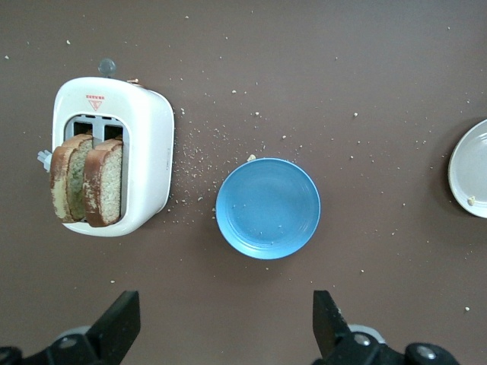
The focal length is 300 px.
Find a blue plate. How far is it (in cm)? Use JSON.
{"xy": [268, 207], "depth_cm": 57.1}
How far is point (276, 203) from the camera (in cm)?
56.9
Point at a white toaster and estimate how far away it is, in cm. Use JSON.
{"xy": [148, 145], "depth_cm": 41.2}
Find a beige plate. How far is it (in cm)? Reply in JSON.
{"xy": [472, 171], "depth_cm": 55.9}
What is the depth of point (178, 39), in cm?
52.0
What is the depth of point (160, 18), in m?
0.514
